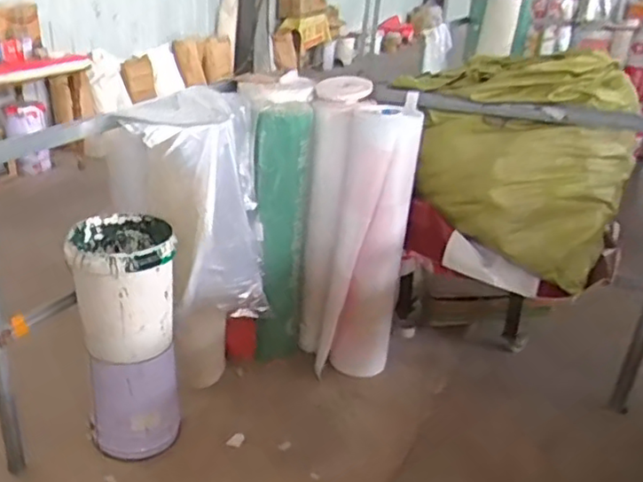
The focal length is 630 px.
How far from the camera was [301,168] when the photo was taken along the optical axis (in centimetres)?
196.7

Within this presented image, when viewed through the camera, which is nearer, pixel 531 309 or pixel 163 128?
pixel 163 128

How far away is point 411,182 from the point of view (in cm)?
196.1

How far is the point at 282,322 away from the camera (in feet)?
7.429

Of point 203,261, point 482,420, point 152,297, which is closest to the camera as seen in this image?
point 152,297

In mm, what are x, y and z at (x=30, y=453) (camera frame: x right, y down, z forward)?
(-866, 633, 1748)

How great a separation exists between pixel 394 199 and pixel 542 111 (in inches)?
17.75

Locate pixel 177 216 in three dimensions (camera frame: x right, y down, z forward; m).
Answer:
(-0.418, -0.072, 1.814)

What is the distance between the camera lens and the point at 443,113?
6.332 feet

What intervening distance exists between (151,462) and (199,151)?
949 millimetres

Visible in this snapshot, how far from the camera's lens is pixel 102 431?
71.41 inches

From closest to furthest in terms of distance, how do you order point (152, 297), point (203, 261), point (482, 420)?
point (152, 297), point (203, 261), point (482, 420)

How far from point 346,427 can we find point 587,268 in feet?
2.960

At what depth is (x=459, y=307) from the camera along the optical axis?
237.2cm

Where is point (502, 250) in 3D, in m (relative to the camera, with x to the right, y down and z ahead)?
(0.547, 0.034, 2.085)

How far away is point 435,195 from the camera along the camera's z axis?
85.39 inches

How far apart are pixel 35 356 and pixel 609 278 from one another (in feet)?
5.513

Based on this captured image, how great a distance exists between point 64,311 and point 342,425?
1.028 meters

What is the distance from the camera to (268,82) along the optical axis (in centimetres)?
217.2

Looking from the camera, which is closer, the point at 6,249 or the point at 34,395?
the point at 34,395

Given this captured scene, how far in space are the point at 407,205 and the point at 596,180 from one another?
50.6 centimetres

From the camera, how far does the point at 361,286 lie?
2.167 meters
